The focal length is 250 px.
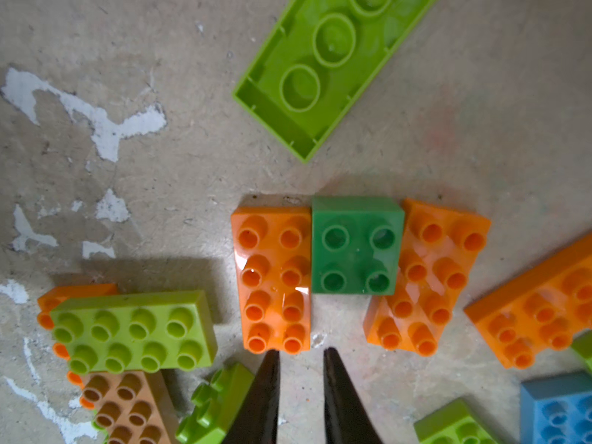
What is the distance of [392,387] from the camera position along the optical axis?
0.136 metres

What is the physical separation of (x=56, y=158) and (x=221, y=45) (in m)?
0.081

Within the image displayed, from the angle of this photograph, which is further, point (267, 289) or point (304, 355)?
point (304, 355)

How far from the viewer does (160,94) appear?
0.094 meters

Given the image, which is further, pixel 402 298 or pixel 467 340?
pixel 467 340

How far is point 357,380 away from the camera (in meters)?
0.136

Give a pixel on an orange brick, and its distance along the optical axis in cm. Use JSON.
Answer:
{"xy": [274, 278], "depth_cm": 10.6}

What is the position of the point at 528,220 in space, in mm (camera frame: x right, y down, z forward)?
(97, -1, 103)

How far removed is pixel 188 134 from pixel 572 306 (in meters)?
0.170

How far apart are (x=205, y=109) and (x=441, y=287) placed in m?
0.114

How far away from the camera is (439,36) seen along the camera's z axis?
8.3 cm

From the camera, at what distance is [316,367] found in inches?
5.30

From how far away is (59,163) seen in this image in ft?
0.342

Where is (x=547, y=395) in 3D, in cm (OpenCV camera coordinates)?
(12.6, 8.1, 12.3)

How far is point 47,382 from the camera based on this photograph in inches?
5.80

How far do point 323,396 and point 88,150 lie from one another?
0.524 ft

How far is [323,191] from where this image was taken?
0.103 metres
